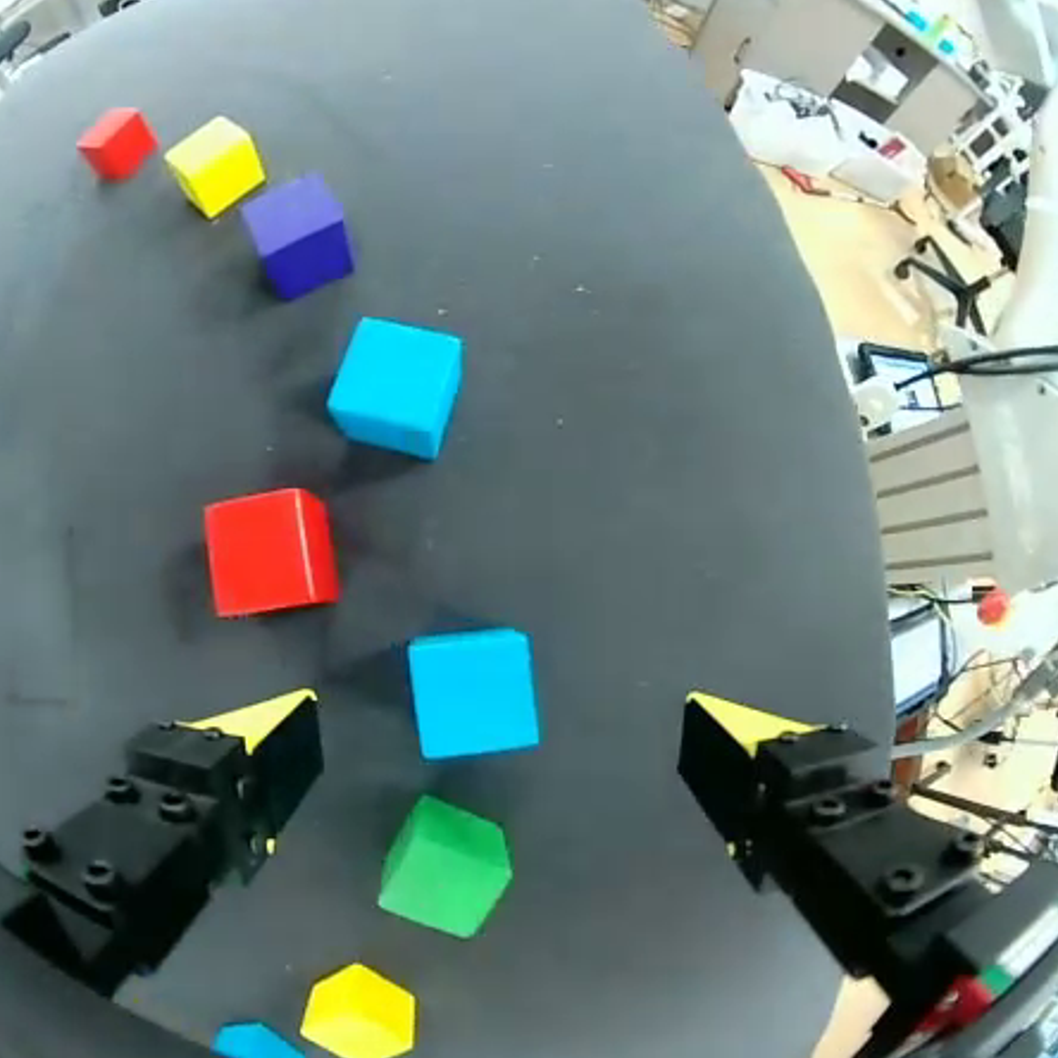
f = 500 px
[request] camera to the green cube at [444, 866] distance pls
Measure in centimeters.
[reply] 11.3 centimeters
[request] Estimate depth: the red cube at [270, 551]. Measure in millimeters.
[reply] 121 millimeters
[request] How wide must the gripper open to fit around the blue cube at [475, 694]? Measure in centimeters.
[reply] 3.2 centimeters
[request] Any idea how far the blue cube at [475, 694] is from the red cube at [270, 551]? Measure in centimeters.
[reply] 6.4 centimeters
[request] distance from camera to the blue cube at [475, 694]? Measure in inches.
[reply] 4.8 inches
